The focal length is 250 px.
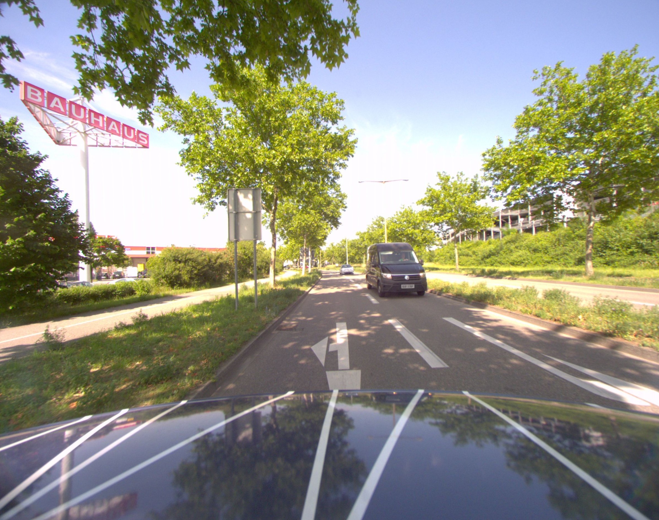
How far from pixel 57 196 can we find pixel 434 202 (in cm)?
3217

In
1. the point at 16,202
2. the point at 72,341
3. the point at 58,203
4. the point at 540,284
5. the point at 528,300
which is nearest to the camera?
the point at 72,341

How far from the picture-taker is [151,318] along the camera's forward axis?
8664 millimetres

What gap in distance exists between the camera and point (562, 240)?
31.4 meters

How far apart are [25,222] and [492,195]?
2376 centimetres

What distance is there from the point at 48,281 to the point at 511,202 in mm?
20848

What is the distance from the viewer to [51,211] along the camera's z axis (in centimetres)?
920

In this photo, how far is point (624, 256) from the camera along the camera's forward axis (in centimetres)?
2196

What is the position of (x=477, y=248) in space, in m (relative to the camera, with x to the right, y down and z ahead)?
(32.91, -2.58, 55.05)

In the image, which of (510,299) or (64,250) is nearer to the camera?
(510,299)

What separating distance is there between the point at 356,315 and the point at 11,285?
33.9ft

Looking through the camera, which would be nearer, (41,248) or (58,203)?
(41,248)

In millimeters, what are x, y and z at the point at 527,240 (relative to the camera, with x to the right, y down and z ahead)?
(30625, -3024, 38164)

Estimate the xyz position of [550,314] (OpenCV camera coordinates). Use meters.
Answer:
(5.22, 1.29, 5.79)

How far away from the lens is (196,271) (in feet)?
60.5

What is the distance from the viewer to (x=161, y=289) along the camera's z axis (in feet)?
52.6

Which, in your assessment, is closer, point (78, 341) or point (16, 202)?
point (78, 341)

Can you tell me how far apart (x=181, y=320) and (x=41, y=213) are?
5.87 metres

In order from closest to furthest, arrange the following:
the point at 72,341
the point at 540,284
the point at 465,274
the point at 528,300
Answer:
the point at 72,341 < the point at 528,300 < the point at 540,284 < the point at 465,274

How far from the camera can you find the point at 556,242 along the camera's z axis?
31755 mm

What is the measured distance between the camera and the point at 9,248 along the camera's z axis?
8.26 meters

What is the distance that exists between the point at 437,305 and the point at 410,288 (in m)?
2.24

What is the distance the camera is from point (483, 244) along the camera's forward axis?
57403mm
